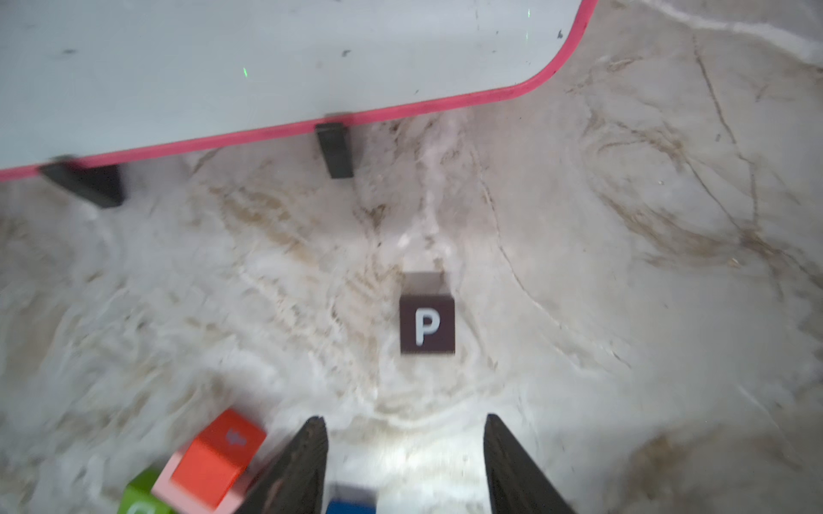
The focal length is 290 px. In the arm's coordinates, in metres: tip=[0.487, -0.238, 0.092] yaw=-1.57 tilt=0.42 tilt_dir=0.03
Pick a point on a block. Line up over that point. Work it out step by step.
Block: pixel (427, 311)
Spot straight below the gripper: (408, 351)
Error right in the picture ≈ 0.010 m
Error up in the picture ≈ 0.025 m
Picture right, in the arm's axes = (cos(yaw), sin(yaw)) = (cos(-1.57), sin(-1.57)) = (0.001, -1.000)
Picture up, in the arm's axes = (-sin(yaw), cos(yaw)) = (1.000, 0.001)
Move = error right × picture right + error up × picture up = 0.010 × (0.001, -1.000) + 0.025 × (1.000, 0.001) = (0.025, -0.010) m
Goal = tip + move = (0.487, -0.238) + (0.025, -0.010) = (0.512, -0.248) m
Distance to move = √(0.025² + (-0.010)²) = 0.027 m
Already lined up (within 0.02 m)? 0.027 ≥ 0.02, so no
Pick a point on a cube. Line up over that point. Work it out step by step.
Cube: pixel (218, 455)
Spot straight below the gripper: (408, 351)
Error right in the picture ≈ -0.099 m
Error up in the picture ≈ -0.045 m
Picture right, in the arm's axes = (cos(yaw), sin(yaw)) = (cos(-1.57), sin(-1.57)) = (0.001, -1.000)
Picture up, in the arm's axes = (-sin(yaw), cos(yaw)) = (1.000, 0.001)
Move = error right × picture right + error up × picture up = -0.099 × (0.001, -1.000) + (-0.045) × (1.000, 0.001) = (-0.045, 0.099) m
Goal = tip + move = (0.487, -0.238) + (-0.045, 0.099) = (0.442, -0.139) m
Distance to move = √((-0.045)² + 0.099²) = 0.109 m
Already lined up (within 0.02 m)? 0.109 ≥ 0.02, so no
